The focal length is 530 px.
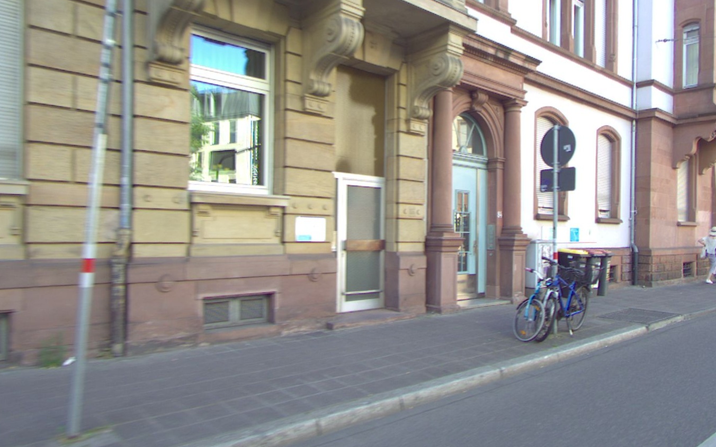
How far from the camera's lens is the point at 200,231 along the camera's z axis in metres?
6.41

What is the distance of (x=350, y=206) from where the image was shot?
27.4 feet

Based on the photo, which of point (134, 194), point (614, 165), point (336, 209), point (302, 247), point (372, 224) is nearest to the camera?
point (134, 194)

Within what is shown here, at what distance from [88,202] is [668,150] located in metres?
15.5

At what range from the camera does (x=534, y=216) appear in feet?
38.2

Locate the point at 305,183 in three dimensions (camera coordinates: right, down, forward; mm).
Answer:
(-741, -538, 7415)

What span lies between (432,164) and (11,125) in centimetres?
629

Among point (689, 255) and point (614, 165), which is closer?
point (614, 165)

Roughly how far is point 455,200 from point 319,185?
142 inches

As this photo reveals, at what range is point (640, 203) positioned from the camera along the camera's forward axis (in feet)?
49.2

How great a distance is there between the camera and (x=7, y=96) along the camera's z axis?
215 inches

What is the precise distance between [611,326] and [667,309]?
2425mm

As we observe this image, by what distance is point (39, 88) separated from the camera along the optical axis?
5.40 meters

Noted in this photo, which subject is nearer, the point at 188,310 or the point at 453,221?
the point at 188,310

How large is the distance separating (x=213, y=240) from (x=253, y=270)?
0.64 meters

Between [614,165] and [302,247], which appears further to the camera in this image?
[614,165]

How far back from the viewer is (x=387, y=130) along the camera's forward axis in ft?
29.0

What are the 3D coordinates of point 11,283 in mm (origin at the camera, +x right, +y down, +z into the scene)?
(-3439, 578, 5188)

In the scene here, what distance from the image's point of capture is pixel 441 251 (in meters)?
9.13

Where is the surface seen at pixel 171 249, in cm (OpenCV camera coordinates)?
(-220, 30, 617)

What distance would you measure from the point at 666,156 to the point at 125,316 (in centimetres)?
1525

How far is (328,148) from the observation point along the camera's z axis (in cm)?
767

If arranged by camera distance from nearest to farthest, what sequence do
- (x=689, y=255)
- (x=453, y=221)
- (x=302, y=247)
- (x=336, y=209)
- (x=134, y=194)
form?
(x=134, y=194) < (x=302, y=247) < (x=336, y=209) < (x=453, y=221) < (x=689, y=255)
